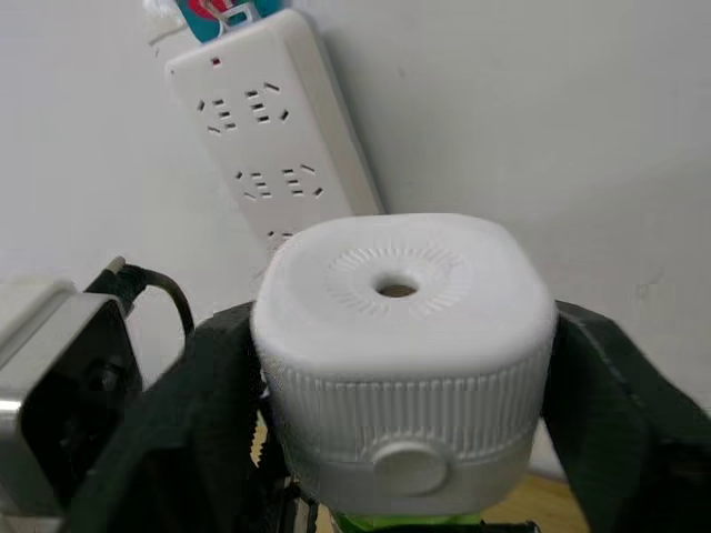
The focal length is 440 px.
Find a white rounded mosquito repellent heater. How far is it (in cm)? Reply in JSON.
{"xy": [403, 328], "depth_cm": 7.1}
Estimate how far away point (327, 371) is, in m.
0.07
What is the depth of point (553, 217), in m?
0.20
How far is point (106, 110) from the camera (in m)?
0.31
